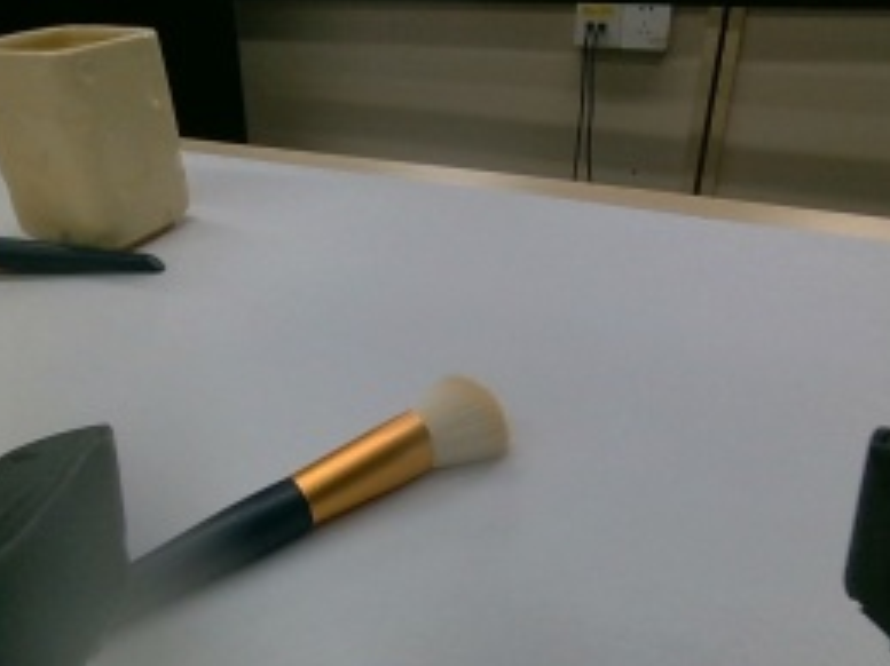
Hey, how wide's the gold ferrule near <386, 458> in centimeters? 1.8 cm
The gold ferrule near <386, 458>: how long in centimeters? 4.3 cm
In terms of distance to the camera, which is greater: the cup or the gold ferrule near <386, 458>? the cup
